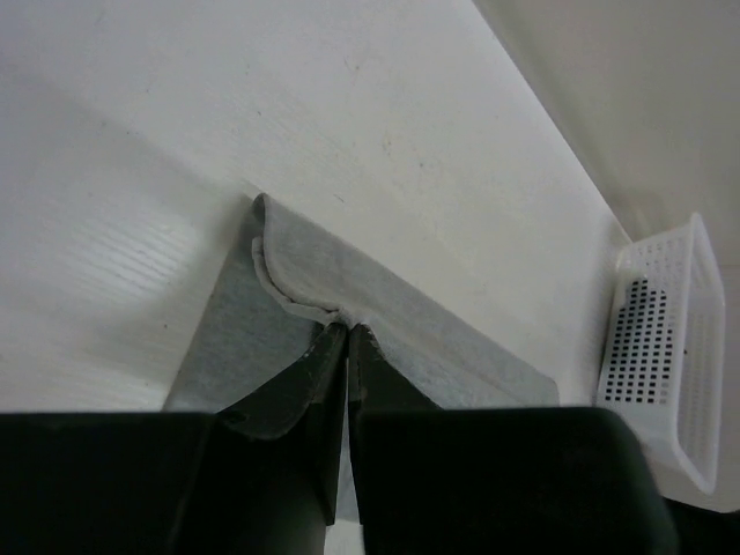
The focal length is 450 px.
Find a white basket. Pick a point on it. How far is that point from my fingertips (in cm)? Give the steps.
Where the fingertips would meet: at (346, 334), depth ≈ 14.9 cm
White basket: at (661, 370), depth ≈ 55.3 cm
Forward = object depth - fingertip depth = 55.3 - 14.9 = 40.4 cm
Right of the fingertips ≈ 37.7 cm
Down from the fingertips ≈ 9.1 cm
Total distance = √(forward² + right² + down²) = √(40.4² + 37.7² + 9.1²) = 56.0 cm
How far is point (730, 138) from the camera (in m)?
0.539
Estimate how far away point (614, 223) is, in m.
0.698
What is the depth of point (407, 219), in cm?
36.1
